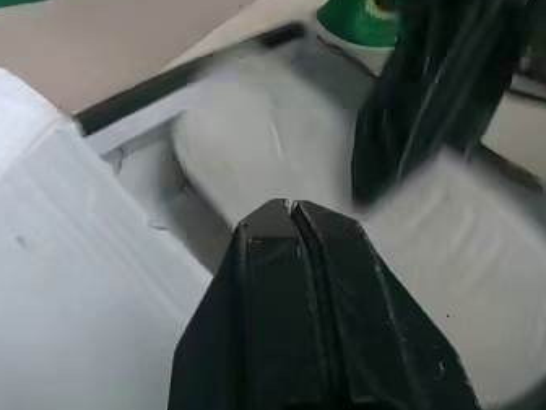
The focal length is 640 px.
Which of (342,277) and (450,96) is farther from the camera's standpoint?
(450,96)

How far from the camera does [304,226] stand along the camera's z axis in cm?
8.2

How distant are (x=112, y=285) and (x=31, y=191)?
4.8 cm

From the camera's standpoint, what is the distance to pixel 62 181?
0.692ft

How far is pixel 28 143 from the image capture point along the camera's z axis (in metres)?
0.216

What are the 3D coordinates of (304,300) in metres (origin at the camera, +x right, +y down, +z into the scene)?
(0.003, 0.010, 0.069)

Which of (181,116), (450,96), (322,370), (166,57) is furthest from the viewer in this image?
(166,57)

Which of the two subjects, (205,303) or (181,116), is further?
(181,116)

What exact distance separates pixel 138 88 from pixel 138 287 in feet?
0.315

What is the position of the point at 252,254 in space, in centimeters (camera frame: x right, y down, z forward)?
(-0.2, 0.6, 7.5)

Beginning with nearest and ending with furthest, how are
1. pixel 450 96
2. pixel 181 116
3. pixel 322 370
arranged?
pixel 322 370, pixel 450 96, pixel 181 116

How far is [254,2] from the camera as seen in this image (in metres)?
0.419

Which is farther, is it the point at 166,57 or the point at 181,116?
the point at 166,57

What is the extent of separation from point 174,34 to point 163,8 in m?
0.030

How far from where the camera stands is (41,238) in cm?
20.7

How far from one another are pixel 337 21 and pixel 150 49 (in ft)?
0.359

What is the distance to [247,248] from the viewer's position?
0.249 feet

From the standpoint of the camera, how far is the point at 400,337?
0.221 ft

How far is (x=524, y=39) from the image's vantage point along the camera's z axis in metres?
0.192

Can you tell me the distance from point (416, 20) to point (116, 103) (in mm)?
119

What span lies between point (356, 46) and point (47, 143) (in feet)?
0.697

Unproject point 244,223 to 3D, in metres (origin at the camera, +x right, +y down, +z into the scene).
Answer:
(-0.004, 0.002, 0.081)

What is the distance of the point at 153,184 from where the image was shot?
0.258 meters
